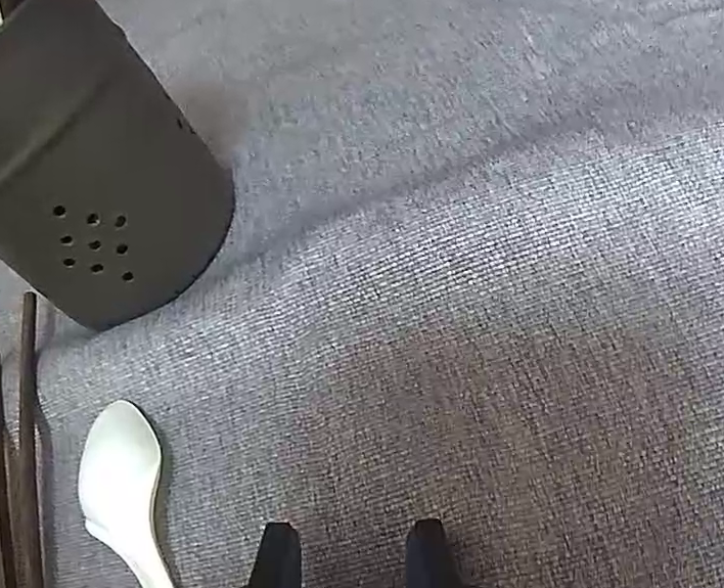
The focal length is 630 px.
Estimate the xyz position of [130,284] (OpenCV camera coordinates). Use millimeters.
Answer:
(-68, -4, 178)

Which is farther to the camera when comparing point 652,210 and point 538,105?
point 538,105

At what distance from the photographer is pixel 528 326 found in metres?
0.14

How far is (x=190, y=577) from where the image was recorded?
0.443 feet

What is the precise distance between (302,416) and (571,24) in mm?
162

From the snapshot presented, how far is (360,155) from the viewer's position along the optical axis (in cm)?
19.6

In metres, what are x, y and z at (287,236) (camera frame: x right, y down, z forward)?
(-0.022, -0.017, 0.185)

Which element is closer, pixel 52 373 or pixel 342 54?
pixel 52 373

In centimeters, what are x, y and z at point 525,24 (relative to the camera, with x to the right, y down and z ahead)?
(5.8, -9.9, 20.8)

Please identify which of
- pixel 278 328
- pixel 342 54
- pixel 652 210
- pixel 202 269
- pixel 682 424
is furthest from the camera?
pixel 342 54

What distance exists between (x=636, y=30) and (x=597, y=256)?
0.328ft

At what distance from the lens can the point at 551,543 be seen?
0.11 metres

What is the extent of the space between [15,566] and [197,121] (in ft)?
0.59

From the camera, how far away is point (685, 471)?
110 millimetres

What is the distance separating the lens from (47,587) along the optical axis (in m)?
0.15

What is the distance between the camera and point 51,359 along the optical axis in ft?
0.64

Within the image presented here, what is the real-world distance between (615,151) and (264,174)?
11.2 cm

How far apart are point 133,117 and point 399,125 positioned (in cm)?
8.3

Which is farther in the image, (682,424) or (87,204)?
(87,204)

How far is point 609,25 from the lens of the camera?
0.634 ft

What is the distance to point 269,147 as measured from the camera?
21.6 centimetres

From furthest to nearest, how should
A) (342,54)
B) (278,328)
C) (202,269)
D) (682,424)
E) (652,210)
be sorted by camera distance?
(342,54) → (202,269) → (278,328) → (652,210) → (682,424)
